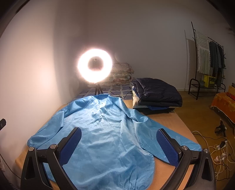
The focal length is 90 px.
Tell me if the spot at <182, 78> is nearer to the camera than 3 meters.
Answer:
yes
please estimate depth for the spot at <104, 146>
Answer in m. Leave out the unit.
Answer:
0.372
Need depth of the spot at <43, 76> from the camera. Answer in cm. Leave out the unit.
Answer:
57.0
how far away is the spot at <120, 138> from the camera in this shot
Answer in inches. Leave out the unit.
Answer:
16.2
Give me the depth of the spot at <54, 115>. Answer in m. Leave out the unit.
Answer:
0.603
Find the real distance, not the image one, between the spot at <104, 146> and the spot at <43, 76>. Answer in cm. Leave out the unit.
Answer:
76.1
